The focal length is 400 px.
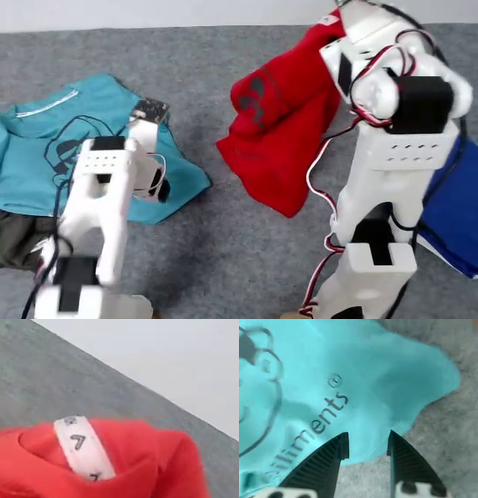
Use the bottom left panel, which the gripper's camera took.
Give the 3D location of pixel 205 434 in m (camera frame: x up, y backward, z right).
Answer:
(-0.032, -0.479, 0.105)

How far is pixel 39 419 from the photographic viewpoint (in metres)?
0.40

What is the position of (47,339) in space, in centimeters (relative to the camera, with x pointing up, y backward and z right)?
(7.6, -44.8, -8.0)

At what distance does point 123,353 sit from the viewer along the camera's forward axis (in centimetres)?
45.6

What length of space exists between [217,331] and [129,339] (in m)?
0.10

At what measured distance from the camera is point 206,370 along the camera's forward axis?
17.26 inches

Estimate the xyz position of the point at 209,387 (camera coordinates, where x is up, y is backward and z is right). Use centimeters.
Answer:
(2.4, -45.3, 10.3)

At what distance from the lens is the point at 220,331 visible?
1.313ft

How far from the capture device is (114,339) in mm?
446

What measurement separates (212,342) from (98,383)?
0.13 m

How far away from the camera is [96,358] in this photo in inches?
18.32

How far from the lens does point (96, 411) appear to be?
0.43m

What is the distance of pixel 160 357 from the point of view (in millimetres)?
444

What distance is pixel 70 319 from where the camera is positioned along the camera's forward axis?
44.8 centimetres

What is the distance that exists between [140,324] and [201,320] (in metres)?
0.06
